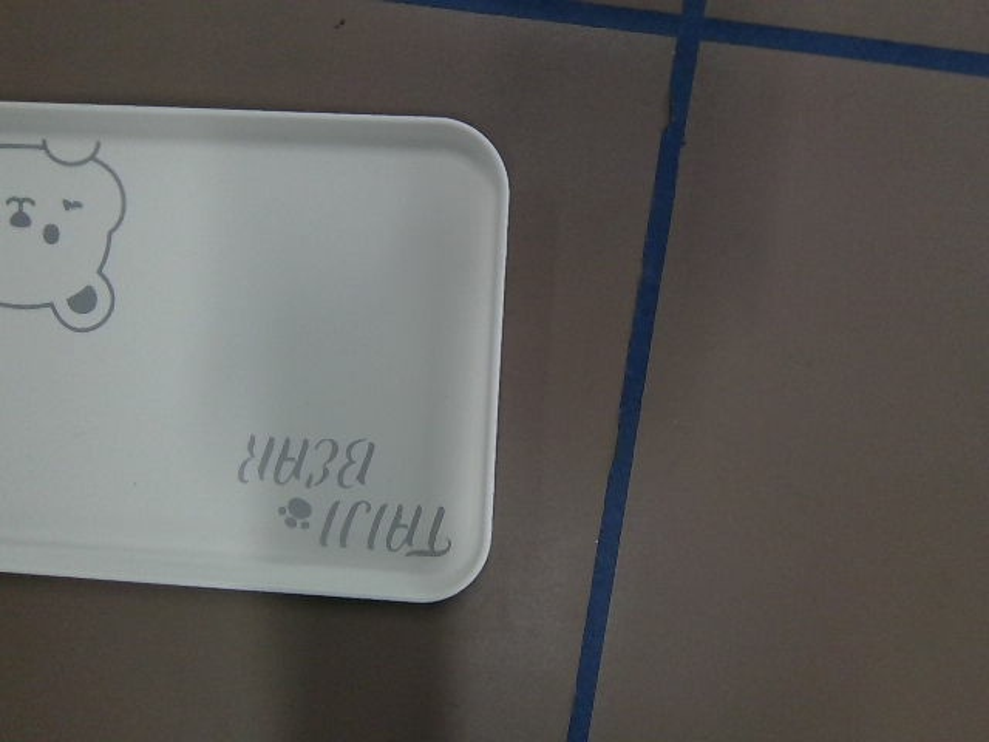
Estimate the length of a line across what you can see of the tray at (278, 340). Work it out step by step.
Physical size ≈ 22.5 cm
Opposite edges: (238, 589), (256, 113)
Size in pixels = sqrt((256 - 238)^2 + (589 - 113)^2) = 476 px
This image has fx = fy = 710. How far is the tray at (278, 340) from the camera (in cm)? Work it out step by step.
Depth = focal length * physical size / size in pixels = 710 * 22.5 / 476 = 33.6 cm
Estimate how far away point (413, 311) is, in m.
0.335
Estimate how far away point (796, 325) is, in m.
0.331
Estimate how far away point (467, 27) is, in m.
0.327
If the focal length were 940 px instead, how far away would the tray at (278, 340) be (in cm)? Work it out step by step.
Depth = focal length * physical size / size in pixels = 940 * 22.5 / 476 = 44.4 cm
